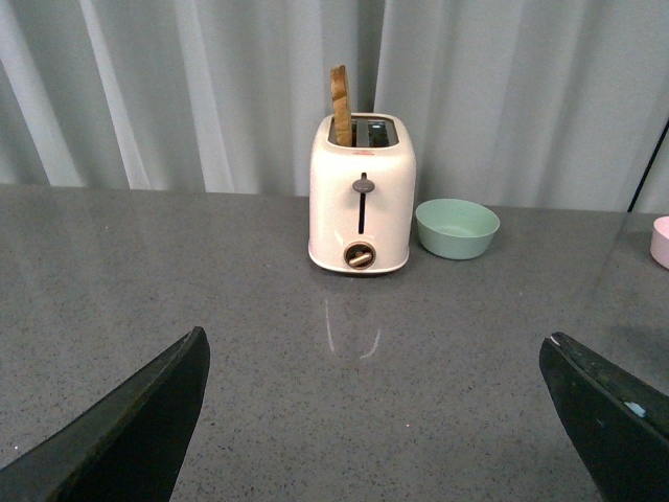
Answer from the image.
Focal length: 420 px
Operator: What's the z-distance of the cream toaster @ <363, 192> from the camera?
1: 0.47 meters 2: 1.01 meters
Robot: 1: 0.47 meters
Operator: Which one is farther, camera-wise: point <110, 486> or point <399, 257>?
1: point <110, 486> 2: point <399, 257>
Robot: 2: point <399, 257>
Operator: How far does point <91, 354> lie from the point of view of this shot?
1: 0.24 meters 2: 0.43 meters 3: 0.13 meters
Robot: 2: 0.43 meters
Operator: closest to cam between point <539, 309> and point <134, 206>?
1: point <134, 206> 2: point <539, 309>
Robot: 2: point <539, 309>
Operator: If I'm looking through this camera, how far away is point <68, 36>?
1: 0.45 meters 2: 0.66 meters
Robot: 2: 0.66 meters
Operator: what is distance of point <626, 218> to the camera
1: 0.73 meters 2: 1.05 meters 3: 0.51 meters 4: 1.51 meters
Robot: 1: 0.73 meters
